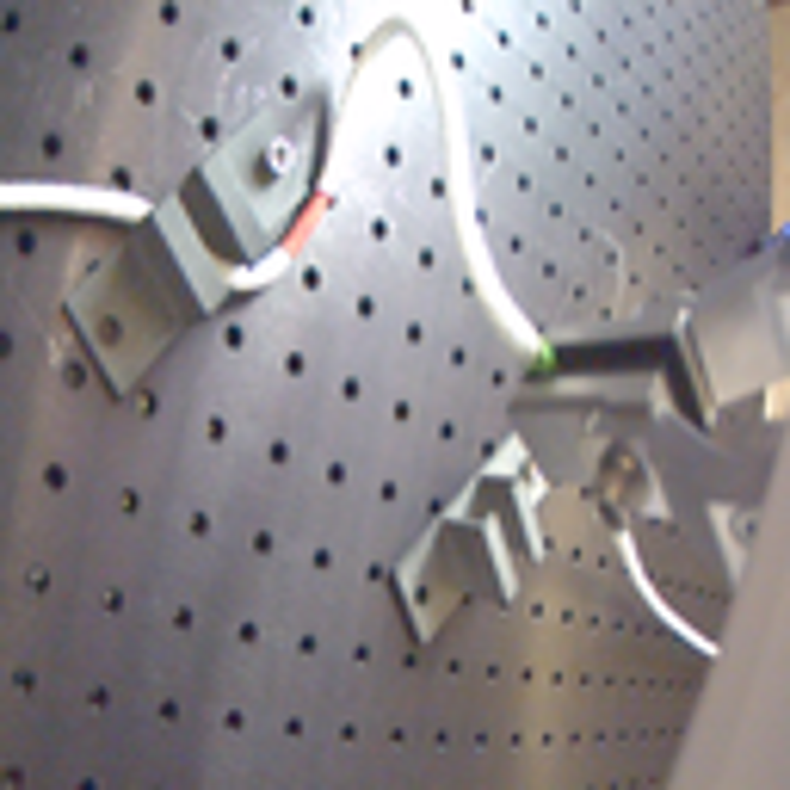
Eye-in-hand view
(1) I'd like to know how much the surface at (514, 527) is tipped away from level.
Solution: 85 deg
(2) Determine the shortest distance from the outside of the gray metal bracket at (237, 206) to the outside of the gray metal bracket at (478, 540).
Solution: 10.5 centimeters
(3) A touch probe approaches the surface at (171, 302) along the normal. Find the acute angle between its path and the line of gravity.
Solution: 76 deg
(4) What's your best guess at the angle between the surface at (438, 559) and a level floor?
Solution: 1 deg
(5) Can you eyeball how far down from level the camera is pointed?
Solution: 54 deg
